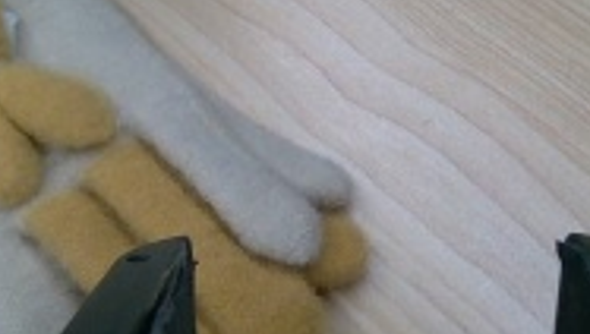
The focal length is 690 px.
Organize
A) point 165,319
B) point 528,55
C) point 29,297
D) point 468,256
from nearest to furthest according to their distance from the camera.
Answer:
point 165,319, point 29,297, point 468,256, point 528,55

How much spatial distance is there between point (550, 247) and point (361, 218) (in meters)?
0.050

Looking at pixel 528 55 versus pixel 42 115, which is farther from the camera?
pixel 528 55

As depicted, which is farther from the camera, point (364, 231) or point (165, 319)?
point (364, 231)

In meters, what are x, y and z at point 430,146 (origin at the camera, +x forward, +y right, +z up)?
(0.191, 0.038, 0.005)

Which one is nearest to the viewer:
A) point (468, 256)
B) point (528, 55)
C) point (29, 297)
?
point (29, 297)

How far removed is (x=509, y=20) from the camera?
211 millimetres

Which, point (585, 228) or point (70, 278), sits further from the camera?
point (585, 228)

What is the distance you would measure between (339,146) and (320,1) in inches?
2.10

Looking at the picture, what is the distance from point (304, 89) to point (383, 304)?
0.069 m

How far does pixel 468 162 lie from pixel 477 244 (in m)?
0.025

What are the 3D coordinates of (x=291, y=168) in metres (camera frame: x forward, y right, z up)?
(0.176, -0.001, -0.001)

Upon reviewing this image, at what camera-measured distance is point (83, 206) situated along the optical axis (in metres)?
0.154

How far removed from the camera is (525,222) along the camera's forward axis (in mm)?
178

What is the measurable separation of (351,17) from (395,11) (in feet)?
0.045

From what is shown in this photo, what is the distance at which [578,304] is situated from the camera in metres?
0.094

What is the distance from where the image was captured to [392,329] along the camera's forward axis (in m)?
0.166

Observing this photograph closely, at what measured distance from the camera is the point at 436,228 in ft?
0.587

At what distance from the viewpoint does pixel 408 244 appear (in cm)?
17.7

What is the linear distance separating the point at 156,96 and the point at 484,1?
0.109m

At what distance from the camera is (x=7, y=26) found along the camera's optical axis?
0.168 meters

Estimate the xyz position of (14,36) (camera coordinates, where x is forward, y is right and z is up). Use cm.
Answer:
(17.0, -6.7, 3.1)

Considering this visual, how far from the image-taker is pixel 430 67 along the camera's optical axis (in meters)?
0.205
